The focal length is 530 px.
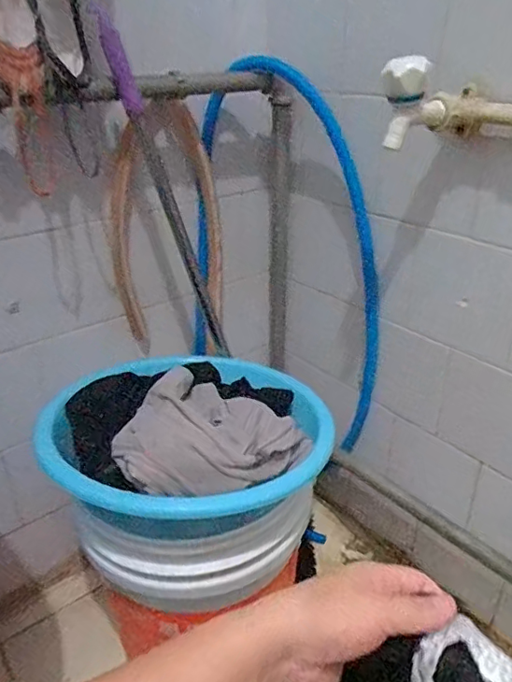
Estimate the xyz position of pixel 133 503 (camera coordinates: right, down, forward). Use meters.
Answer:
(-0.115, 0.152, 0.500)

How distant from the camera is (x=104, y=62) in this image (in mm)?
628

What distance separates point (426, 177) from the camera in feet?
2.151

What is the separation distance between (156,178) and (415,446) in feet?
1.799

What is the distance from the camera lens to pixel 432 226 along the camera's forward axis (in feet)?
2.219

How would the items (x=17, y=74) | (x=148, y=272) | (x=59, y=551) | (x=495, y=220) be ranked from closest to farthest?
1. (x=17, y=74)
2. (x=495, y=220)
3. (x=148, y=272)
4. (x=59, y=551)

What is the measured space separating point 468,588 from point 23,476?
2.404ft

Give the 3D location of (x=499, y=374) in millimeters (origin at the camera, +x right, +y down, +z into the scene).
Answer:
(310, 42, 682)

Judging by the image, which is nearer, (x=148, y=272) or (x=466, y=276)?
(x=466, y=276)

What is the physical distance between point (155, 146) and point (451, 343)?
0.483m

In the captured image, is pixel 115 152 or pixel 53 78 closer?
pixel 53 78

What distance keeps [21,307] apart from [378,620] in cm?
61.3

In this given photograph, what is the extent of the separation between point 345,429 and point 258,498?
0.462 metres

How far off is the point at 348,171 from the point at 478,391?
0.345 meters

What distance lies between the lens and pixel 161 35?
67.2 cm

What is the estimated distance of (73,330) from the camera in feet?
2.563

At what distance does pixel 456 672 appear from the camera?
314 mm

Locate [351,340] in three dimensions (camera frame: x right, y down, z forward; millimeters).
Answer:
(158, -1, 883)

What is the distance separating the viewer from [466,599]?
0.856 meters

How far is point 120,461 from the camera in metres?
0.520

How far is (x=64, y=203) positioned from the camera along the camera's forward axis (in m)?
0.695

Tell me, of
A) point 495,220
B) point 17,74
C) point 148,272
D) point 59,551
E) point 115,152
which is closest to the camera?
point 17,74

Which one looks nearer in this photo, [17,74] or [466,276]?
[17,74]
